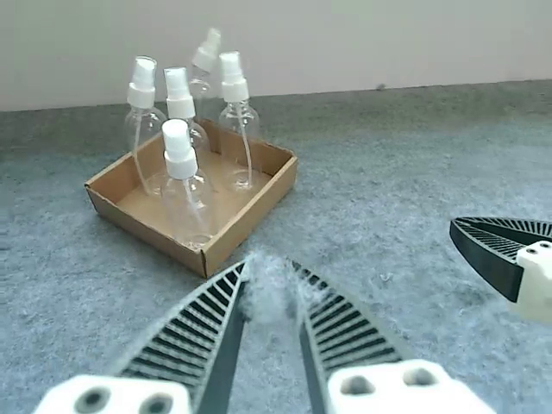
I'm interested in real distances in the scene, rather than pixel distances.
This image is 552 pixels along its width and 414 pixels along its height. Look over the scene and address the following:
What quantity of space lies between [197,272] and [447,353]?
21.2cm

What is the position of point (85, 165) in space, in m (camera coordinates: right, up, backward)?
(-0.218, 0.047, -0.449)

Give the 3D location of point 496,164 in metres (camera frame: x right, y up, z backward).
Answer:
(0.245, 0.047, -0.435)

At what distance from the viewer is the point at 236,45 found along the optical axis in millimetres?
510

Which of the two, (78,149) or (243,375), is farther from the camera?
(78,149)

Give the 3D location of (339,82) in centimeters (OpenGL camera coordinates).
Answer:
(9.3, 18.0, -56.7)

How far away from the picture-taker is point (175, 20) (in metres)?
0.478

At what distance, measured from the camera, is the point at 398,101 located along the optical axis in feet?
1.703

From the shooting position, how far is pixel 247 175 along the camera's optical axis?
0.415m

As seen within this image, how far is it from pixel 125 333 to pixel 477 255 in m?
0.263

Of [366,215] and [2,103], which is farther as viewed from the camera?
[2,103]

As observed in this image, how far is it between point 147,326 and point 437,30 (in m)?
0.510

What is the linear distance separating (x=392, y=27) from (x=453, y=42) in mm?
96

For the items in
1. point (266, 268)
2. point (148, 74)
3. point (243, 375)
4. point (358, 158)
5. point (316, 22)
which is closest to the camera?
point (266, 268)

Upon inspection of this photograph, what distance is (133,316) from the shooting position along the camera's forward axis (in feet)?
1.059

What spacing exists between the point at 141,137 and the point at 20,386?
0.222 meters

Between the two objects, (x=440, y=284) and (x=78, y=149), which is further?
(x=78, y=149)

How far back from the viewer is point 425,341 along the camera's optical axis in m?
0.304

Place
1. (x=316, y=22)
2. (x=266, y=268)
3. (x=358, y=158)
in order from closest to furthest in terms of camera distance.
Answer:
(x=266, y=268) → (x=358, y=158) → (x=316, y=22)

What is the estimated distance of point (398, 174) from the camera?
1.404ft

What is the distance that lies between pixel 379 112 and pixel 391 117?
1.7 centimetres

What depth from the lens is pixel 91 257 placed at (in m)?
0.364

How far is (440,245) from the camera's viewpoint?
14.33 inches
